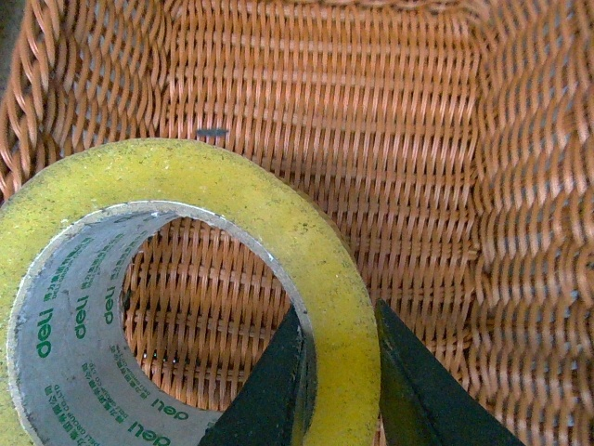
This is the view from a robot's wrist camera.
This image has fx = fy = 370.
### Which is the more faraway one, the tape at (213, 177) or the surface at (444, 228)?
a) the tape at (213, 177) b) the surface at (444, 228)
b

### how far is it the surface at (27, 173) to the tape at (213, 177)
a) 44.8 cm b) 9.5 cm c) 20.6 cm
b

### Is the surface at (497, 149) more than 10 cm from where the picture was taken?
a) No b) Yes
b

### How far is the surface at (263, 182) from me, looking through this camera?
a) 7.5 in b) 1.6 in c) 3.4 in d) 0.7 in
c

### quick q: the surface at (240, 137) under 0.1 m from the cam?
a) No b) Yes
a

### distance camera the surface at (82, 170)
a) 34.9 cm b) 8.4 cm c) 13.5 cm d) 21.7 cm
b

